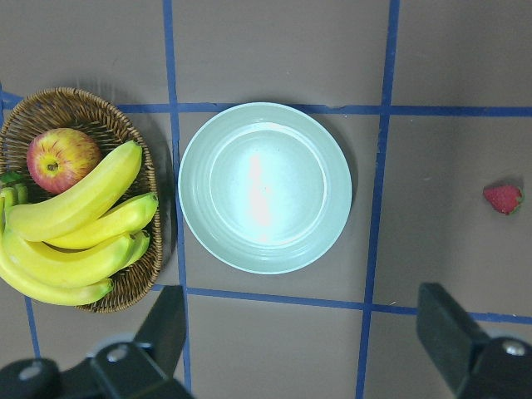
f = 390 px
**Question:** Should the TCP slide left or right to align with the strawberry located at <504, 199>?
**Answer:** Right

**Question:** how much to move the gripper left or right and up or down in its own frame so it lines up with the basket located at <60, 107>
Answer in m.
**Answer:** 0.265 metres to the left; 0.082 metres up

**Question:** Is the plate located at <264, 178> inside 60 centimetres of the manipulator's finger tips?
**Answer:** Yes

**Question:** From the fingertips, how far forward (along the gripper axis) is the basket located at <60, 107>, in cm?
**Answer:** About 30.8 centimetres

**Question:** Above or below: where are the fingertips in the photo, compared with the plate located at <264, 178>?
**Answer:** Below

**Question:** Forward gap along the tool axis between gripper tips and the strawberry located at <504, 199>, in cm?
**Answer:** About 24.4 centimetres

